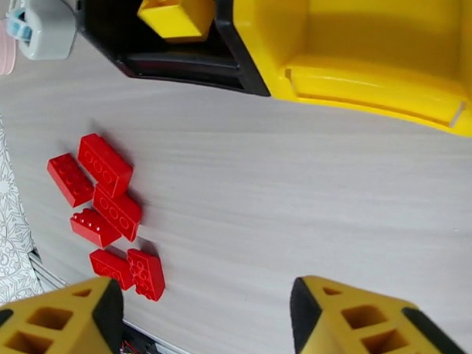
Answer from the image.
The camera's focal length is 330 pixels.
Input: Suppose the red lego @ (x=73, y=182) and a cup placed at the exact middle of the image trade positions. Which way does the red lego @ (x=73, y=182) travel, left or right?
Output: right
Input: Of the two sideways gaps around the red lego @ (x=73, y=182), is the gap to the left border the smaller one?
Output: yes
